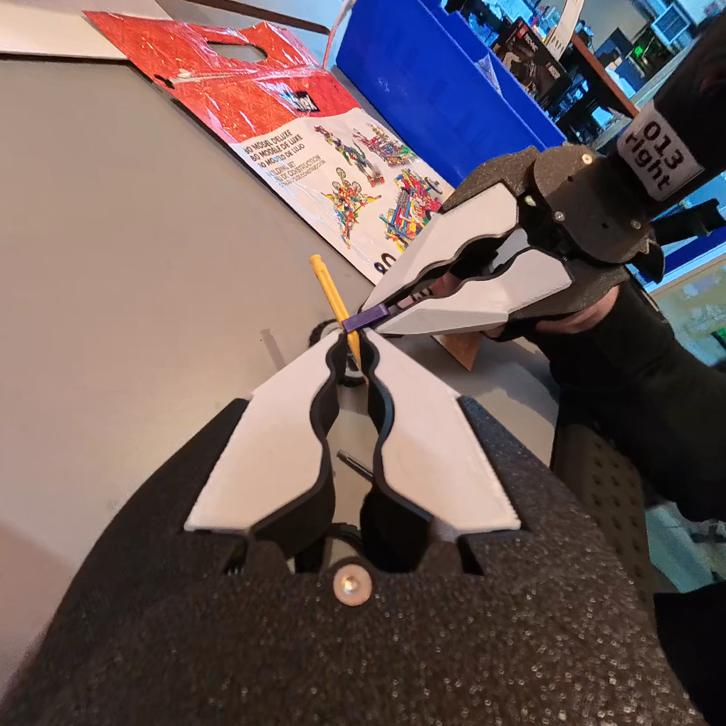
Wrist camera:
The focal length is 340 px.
1. From the camera, how far is the spot at pixel (204,46)?
10.9 in
2. Range to the connector near (365,318)?
6.1 in
3. ok so the spot at pixel (13,532) and the thin yellow rod near (330,287), which one is further away from the camera in this shot
The thin yellow rod near (330,287)
4. From where this photo was taken, how far away is the spot at pixel (246,59)?
12.4 in
5. So how far away from us is the spot at pixel (27,421) in this picture?
4.6 in
6. Say which is nearer to the lens: the spot at pixel (46,273) or the spot at pixel (535,204).
The spot at pixel (46,273)
